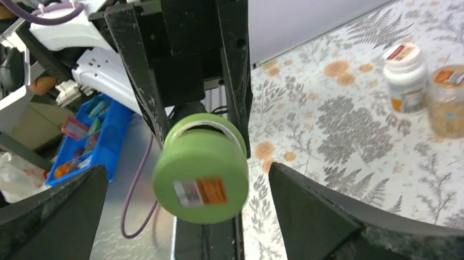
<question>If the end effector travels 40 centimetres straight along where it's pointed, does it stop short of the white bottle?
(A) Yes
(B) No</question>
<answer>(B)</answer>
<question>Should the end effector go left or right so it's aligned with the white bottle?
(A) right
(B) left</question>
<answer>(A)</answer>
